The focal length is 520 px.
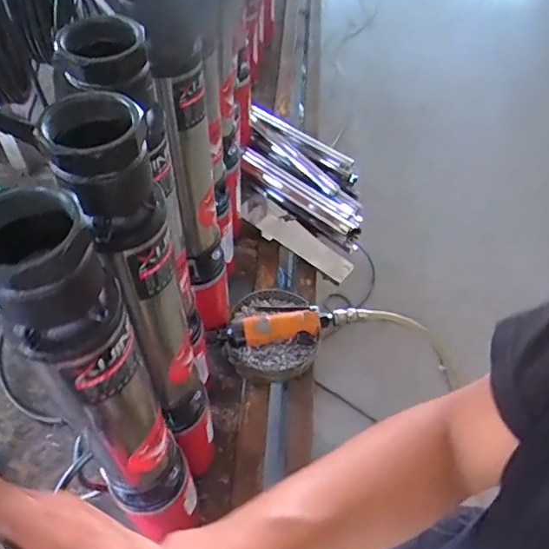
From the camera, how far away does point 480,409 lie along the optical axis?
1.318ft

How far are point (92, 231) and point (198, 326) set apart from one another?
34.1 centimetres

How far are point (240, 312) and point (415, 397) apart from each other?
1.10 meters

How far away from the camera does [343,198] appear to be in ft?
3.32

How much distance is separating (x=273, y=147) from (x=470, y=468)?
0.81 m

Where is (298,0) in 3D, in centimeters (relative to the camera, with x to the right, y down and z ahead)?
(7.2, -82.6, 158.1)

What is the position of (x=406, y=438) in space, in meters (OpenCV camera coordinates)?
(0.103, 0.127, 0.406)

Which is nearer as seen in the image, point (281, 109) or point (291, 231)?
point (291, 231)

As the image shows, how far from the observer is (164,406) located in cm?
50.8

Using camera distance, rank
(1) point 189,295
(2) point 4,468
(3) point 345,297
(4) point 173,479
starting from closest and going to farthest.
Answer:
(4) point 173,479
(1) point 189,295
(2) point 4,468
(3) point 345,297

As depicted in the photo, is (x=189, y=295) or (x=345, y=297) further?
(x=345, y=297)

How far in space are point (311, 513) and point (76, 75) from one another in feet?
1.04

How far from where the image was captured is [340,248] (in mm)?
964

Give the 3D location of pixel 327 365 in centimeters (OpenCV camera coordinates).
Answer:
(17.5, 29.7, 171.2)

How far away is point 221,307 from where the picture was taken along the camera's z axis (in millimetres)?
758

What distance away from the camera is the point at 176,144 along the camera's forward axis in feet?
1.62

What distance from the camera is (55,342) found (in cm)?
26.9

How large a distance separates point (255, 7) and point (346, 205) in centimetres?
45.8

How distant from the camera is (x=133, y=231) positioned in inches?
12.85

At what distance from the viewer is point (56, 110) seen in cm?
27.9

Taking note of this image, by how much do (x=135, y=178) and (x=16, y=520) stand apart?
18.8cm

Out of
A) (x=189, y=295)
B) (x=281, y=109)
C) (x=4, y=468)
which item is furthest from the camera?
(x=281, y=109)

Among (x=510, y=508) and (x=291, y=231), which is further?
(x=291, y=231)
